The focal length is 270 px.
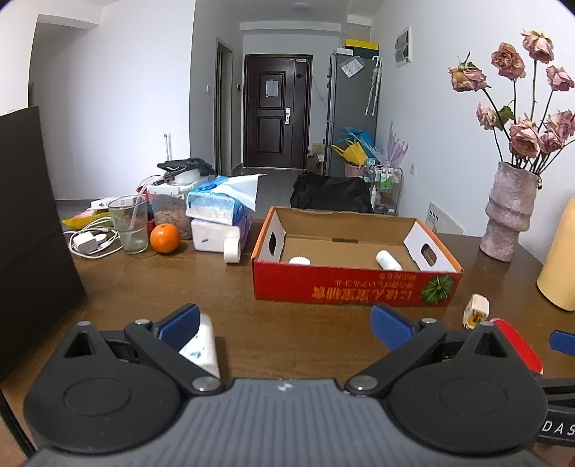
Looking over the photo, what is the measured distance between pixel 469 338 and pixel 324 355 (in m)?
0.261

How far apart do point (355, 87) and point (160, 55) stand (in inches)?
85.66

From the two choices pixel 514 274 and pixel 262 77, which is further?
pixel 262 77

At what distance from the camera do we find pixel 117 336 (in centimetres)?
8.2

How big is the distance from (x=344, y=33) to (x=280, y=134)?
2.131 meters

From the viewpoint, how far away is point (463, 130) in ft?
3.581

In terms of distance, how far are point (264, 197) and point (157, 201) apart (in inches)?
109.93

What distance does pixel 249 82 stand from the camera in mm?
4144

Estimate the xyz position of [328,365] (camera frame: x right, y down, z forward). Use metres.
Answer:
(0.051, 0.151, 0.295)

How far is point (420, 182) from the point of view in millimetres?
1663

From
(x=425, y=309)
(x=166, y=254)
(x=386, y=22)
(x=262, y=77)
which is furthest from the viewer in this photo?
(x=262, y=77)

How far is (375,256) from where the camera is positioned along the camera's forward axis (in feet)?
1.768

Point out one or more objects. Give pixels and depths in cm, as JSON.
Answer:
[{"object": "orange", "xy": [164, 238], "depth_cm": 49.5}]

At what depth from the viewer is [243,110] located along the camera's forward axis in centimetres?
436.5

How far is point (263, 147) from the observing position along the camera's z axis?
15.317 ft

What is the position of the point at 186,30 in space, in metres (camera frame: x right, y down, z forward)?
(-1.024, -2.142, 1.983)

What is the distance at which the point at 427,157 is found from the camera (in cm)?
153.8

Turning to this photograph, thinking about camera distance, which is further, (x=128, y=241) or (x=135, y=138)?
(x=135, y=138)
